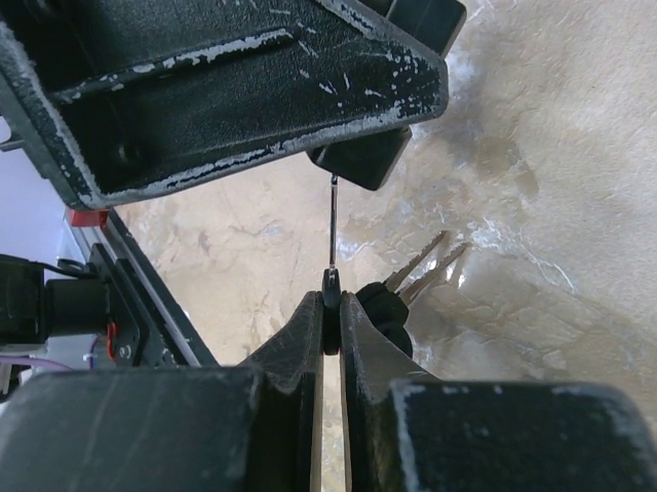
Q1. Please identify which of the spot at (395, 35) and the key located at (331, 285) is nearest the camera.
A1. The spot at (395, 35)

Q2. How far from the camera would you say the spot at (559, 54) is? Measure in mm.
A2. About 149 millimetres

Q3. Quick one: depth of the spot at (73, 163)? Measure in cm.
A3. About 8.1 centimetres

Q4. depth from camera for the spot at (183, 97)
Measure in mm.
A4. About 88 millimetres

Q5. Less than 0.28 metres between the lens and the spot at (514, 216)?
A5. Yes

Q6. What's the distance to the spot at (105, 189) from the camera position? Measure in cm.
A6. About 8.5 centimetres

